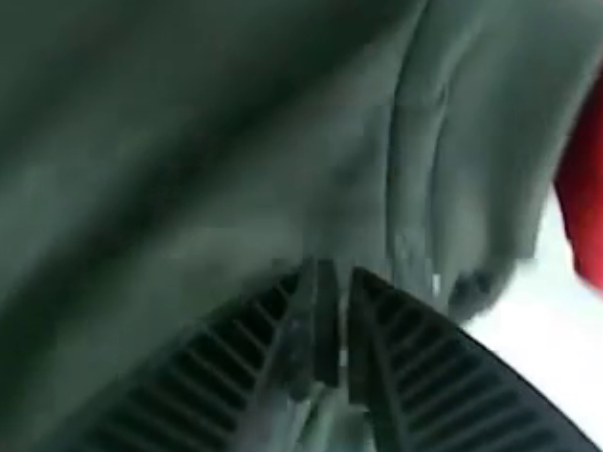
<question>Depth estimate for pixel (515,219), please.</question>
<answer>132 mm</answer>
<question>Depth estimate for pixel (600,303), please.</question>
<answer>164 mm</answer>
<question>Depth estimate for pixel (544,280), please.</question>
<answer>163 mm</answer>
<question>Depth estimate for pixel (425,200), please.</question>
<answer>133 mm</answer>
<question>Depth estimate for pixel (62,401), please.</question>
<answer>151 mm</answer>
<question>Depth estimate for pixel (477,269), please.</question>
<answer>140 mm</answer>
